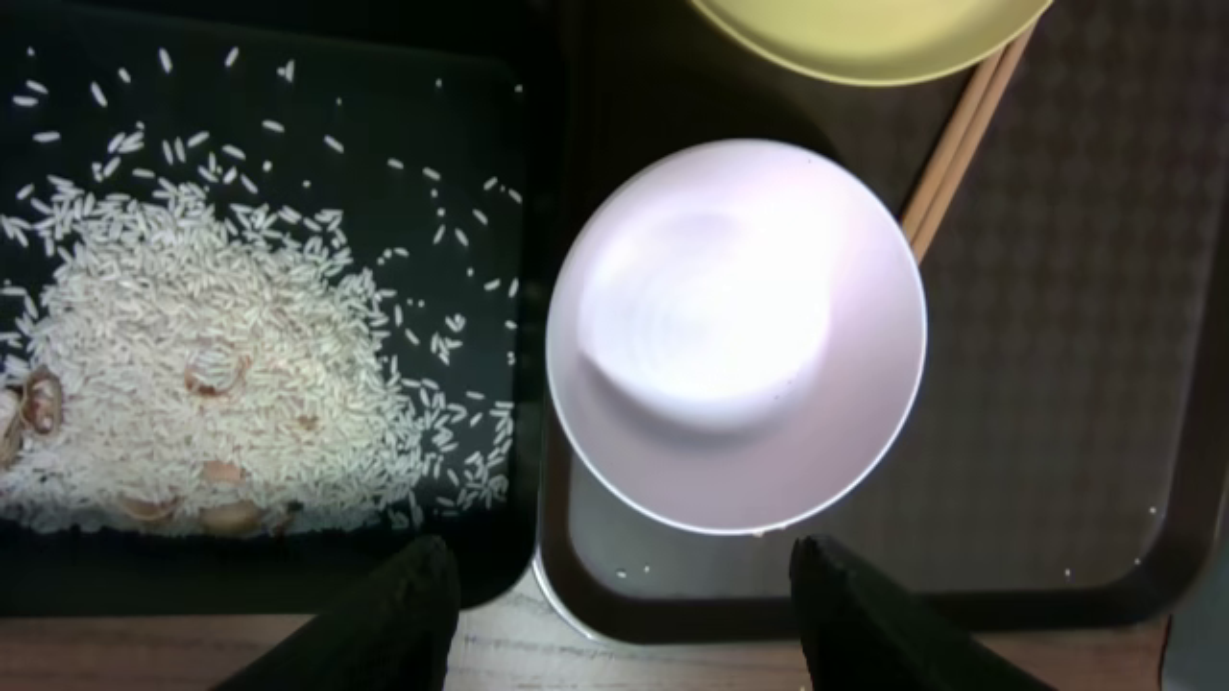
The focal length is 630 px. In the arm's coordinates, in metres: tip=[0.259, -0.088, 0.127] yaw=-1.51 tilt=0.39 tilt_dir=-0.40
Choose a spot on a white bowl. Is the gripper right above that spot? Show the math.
White bowl: pixel (740, 329)
Where the gripper would land: (558, 424)
Gap right in the picture ≈ 0.071 m
Gap up in the picture ≈ 0.026 m
Picture right, in the arm's axes = (cos(yaw), sin(yaw)) = (cos(-1.51), sin(-1.51)) = (0.061, -0.998)
Picture up, in the arm's axes = (-sin(yaw), cos(yaw)) = (0.998, 0.061)
Move = gap right × picture right + gap up × picture up = 0.071 × (0.061, -0.998) + 0.026 × (0.998, 0.061) = (0.030, -0.069) m
Goal = tip + move = (0.259, -0.088) + (0.030, -0.069) = (0.289, -0.157) m
Distance to move = √(0.030² + (-0.069)²) = 0.075 m
Lined up (within 0.02 m)? 0.075 ≥ 0.02, so no
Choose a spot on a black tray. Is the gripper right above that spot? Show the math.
Black tray: pixel (385, 77)
Where the gripper would land: (558, 424)
Gap right in the picture ≈ -0.054 m
Gap up in the picture ≈ 0.108 m
Picture right, in the arm's axes = (cos(yaw), sin(yaw)) = (cos(-1.51), sin(-1.51)) = (0.061, -0.998)
Picture up, in the arm's axes = (-sin(yaw), cos(yaw)) = (0.998, 0.061)
Move = gap right × picture right + gap up × picture up = -0.054 × (0.061, -0.998) + 0.108 × (0.998, 0.061) = (0.104, 0.060) m
Goal = tip + move = (0.259, -0.088) + (0.104, 0.060) = (0.363, -0.028) m
Distance to move = √(0.104² + 0.060²) = 0.120 m
Lined up (within 0.02 m)? 0.120 ≥ 0.02, so no
